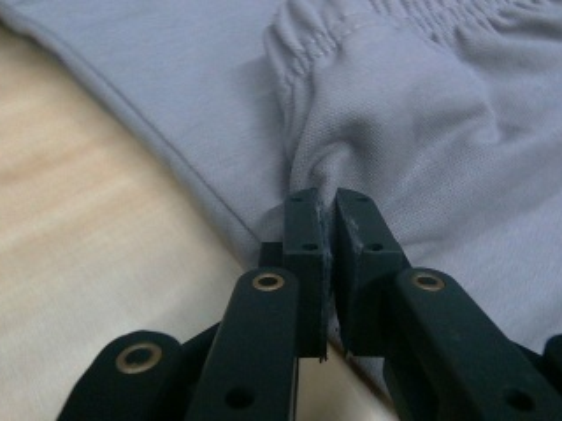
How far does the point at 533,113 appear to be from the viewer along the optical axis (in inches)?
4.71

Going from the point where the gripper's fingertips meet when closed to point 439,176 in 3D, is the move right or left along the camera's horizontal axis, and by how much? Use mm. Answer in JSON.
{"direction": "right", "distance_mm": 31}

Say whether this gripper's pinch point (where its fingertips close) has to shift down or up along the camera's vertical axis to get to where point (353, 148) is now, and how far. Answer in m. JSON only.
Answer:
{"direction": "up", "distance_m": 0.024}

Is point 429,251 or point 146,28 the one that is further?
point 146,28

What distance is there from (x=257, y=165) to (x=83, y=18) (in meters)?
0.117

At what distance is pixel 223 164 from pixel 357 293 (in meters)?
0.055

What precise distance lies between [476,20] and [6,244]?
0.172m

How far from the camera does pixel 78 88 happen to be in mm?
145

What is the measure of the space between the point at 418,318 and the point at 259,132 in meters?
0.074

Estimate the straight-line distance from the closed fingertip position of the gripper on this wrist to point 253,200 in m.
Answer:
0.025

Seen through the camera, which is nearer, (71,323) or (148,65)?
(71,323)

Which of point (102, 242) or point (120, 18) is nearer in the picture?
point (102, 242)

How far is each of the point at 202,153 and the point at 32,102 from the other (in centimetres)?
7.6

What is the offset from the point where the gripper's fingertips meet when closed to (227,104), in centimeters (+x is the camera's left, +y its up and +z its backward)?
(3.0, 4.2, -1.1)

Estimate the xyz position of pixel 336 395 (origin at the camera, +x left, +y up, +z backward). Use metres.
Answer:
(-0.014, -0.048, -0.098)

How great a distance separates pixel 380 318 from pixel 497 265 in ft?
0.137

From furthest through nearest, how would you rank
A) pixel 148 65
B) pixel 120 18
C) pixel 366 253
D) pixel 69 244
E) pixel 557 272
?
pixel 120 18, pixel 148 65, pixel 69 244, pixel 557 272, pixel 366 253

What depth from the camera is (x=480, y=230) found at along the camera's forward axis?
3.96 inches

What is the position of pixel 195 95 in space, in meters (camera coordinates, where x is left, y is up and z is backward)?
(0.029, 0.039, -0.130)

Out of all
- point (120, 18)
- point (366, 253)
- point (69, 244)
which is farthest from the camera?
point (120, 18)

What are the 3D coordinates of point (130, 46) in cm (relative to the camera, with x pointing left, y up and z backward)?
(5.9, 6.5, -15.1)

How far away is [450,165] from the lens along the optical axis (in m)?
0.103

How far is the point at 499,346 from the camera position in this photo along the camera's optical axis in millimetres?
54

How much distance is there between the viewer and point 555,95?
0.403 feet

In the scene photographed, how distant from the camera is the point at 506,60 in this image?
0.127 m

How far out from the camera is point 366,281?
0.075 m

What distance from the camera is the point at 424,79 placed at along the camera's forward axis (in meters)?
0.110
